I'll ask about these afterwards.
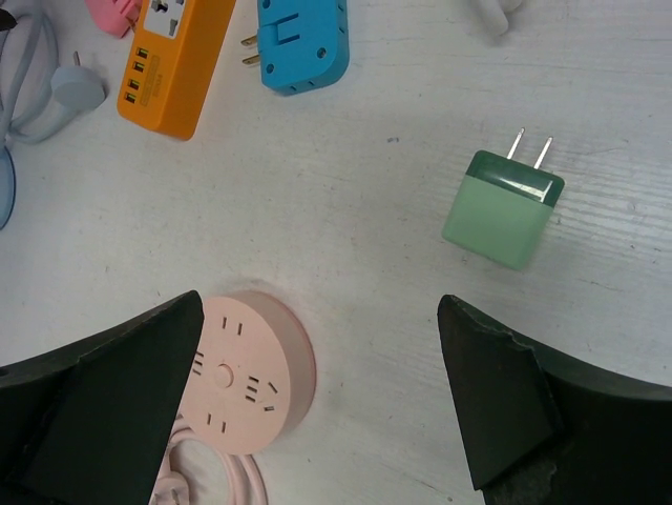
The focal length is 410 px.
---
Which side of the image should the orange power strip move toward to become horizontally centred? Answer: right
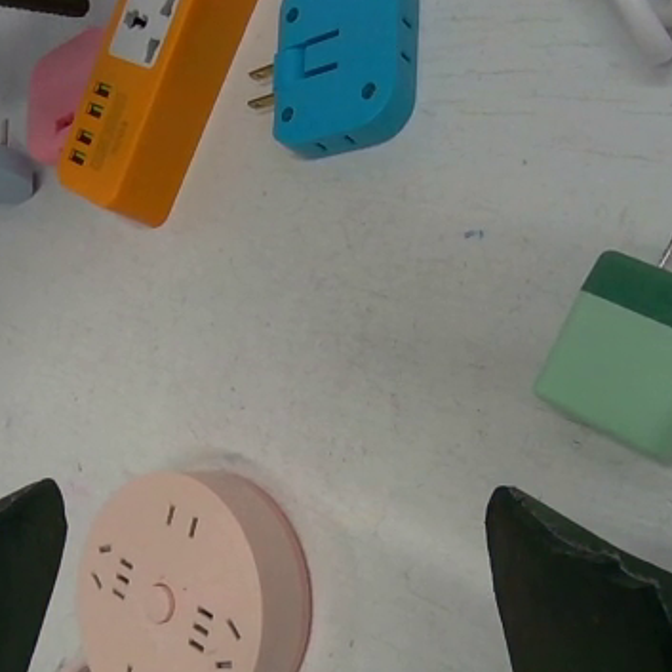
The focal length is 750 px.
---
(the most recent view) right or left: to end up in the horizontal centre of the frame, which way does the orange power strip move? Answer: right
